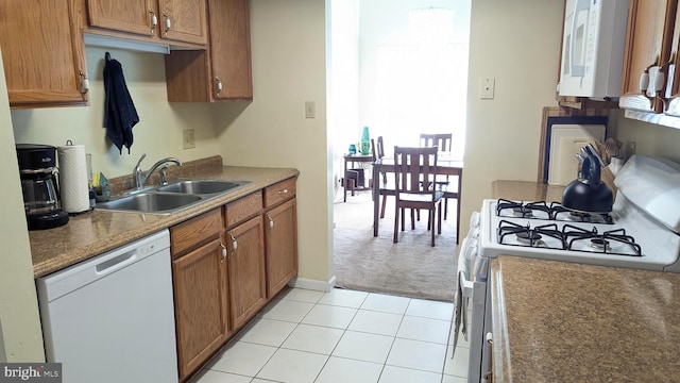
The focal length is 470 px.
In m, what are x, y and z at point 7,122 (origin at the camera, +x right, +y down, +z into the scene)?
(-0.85, -0.18, 1.20)

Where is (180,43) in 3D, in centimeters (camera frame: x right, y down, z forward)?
(-83, -77, 243)

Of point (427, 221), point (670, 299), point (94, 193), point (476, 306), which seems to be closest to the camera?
point (670, 299)

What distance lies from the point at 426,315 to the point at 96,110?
2185mm

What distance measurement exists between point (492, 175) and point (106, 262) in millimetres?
2199

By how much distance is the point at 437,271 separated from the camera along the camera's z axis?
3.66 meters

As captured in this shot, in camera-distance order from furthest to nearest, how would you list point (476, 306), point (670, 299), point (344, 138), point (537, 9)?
1. point (344, 138)
2. point (537, 9)
3. point (476, 306)
4. point (670, 299)

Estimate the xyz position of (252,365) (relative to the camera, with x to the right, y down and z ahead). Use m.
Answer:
(-0.45, 0.89, 2.39)

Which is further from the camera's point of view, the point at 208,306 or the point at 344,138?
the point at 344,138

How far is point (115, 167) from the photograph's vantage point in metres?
2.43

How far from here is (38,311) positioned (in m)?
1.37

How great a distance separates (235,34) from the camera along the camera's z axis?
2.95 m

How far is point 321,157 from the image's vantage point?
313 cm

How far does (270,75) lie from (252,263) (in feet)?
4.19

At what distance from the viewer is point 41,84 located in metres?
1.67

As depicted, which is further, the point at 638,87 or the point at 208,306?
the point at 208,306

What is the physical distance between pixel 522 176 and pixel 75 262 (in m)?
2.41

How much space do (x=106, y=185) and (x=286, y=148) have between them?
4.06 ft

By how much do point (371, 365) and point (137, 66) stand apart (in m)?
2.03

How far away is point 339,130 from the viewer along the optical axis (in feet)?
20.0

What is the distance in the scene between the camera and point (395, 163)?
4.33 m

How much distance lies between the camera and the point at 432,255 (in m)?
4.03

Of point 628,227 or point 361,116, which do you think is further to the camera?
point 361,116
